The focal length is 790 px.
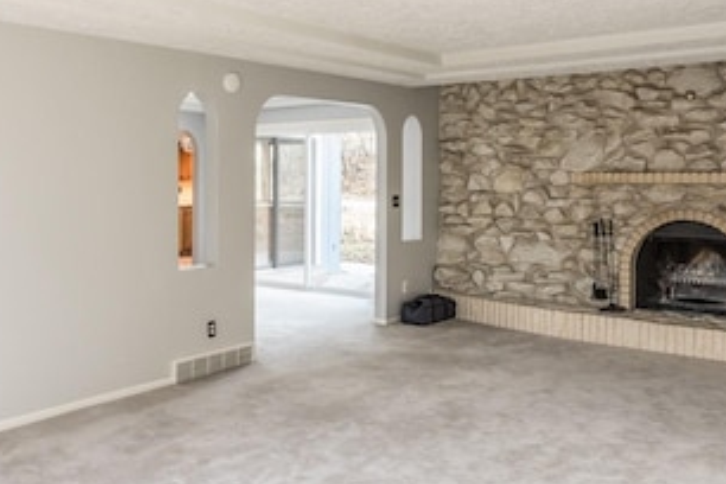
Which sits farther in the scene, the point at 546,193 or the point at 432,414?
the point at 546,193

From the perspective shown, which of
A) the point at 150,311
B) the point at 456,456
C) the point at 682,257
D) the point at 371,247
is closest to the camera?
the point at 456,456

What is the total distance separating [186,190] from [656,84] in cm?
551

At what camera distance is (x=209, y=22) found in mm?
4151

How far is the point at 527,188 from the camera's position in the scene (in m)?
7.25

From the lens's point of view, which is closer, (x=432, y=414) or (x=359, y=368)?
(x=432, y=414)

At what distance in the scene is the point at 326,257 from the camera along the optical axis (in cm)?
1035

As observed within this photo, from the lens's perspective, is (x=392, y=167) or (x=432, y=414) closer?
(x=432, y=414)

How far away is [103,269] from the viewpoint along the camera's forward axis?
4.58 metres

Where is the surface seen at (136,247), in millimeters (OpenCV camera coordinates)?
(-1414, 35, 4779)

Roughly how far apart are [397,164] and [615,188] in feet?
6.06

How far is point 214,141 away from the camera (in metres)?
5.26

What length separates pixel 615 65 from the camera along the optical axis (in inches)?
242

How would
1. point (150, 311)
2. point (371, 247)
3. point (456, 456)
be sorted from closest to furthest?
point (456, 456) → point (150, 311) → point (371, 247)

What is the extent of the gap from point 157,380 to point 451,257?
3.60 meters

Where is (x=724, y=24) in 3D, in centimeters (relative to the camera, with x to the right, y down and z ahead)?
(217, -133, 504)

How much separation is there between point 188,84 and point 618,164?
145 inches

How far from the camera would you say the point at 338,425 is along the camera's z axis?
4.38 metres

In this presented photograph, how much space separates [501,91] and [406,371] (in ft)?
9.86

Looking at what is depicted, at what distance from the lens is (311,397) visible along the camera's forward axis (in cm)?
491

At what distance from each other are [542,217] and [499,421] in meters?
3.02

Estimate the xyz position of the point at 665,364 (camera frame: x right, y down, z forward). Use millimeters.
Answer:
(2158, 873, 6081)

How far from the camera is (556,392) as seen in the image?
520 centimetres
